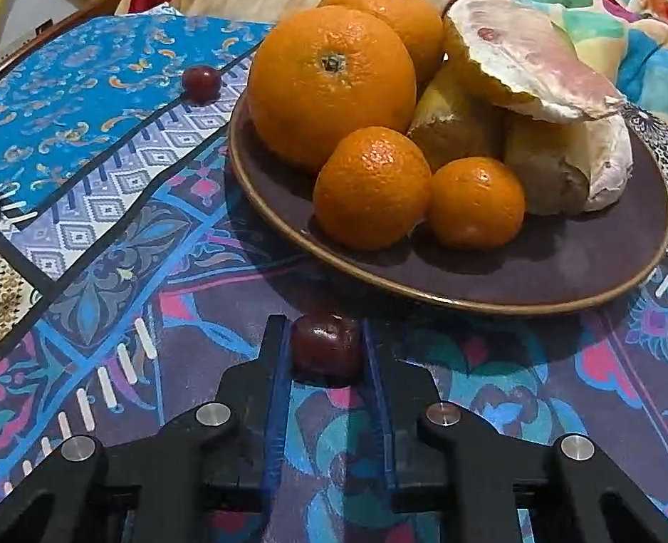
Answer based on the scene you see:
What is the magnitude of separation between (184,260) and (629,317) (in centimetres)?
16.2

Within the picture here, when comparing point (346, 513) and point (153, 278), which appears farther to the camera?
point (153, 278)

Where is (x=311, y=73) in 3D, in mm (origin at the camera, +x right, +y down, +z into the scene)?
(-7, -63, 132)

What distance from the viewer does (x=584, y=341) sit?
0.13 metres

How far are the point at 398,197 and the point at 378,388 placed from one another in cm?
5.3

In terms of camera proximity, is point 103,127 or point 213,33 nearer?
point 103,127

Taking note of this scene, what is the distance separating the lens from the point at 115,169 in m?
0.18

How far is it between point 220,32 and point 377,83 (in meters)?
0.19

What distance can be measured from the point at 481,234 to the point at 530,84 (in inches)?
1.94

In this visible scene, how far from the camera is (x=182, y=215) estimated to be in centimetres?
15.7

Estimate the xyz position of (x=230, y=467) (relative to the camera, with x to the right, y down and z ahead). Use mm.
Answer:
(-18, 35, 71)

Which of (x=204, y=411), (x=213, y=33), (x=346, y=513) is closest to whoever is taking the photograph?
(x=204, y=411)

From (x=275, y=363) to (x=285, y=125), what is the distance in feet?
0.27

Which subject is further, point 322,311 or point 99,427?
point 322,311

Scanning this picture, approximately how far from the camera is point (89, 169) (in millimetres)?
180

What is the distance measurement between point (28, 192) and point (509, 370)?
8.34 inches

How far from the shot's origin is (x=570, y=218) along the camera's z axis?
156 mm

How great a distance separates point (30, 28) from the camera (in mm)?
910

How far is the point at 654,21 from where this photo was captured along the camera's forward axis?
38.7 cm

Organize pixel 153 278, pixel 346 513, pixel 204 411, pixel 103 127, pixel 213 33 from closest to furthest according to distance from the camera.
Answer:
pixel 204 411 → pixel 346 513 → pixel 153 278 → pixel 103 127 → pixel 213 33

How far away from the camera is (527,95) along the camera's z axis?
109 mm

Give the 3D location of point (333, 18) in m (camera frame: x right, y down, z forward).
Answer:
(0.000, -0.086, 0.134)

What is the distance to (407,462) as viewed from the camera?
7.3cm
